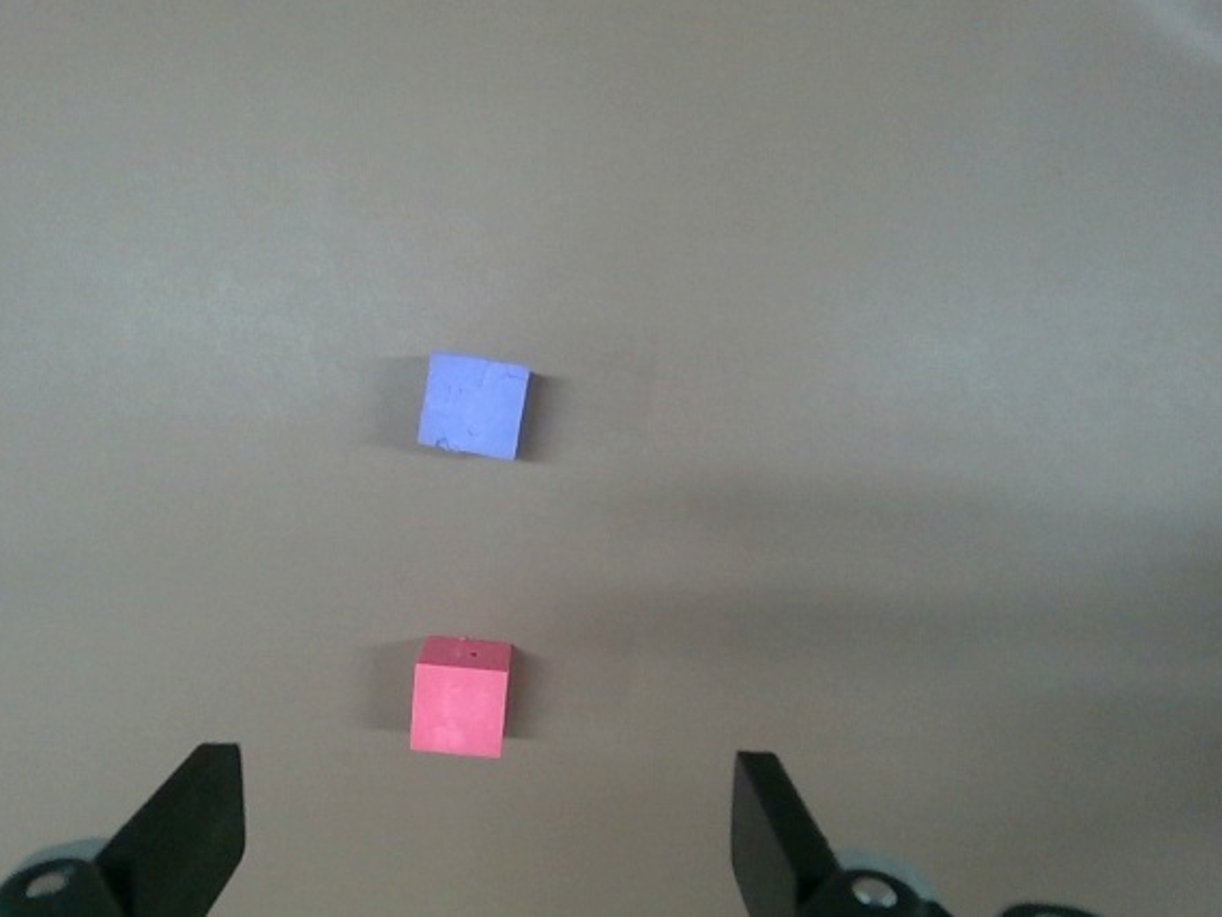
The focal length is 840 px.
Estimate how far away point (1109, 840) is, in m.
0.613
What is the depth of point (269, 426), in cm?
57.3
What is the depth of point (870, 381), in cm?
57.6
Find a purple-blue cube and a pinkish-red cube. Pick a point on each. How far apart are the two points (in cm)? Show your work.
Purple-blue cube: pixel (475, 402), depth ~ 51.6 cm
Pinkish-red cube: pixel (460, 696), depth ~ 53.5 cm
Difference across the image ~ 18.7 cm
Depth difference = 53.5 - 51.6 = 1.9 cm
Straight-line distance = sqrt(difference across the image**2 + depth difference**2) = sqrt(18.7**2 + 1.9**2) = 18.8 cm
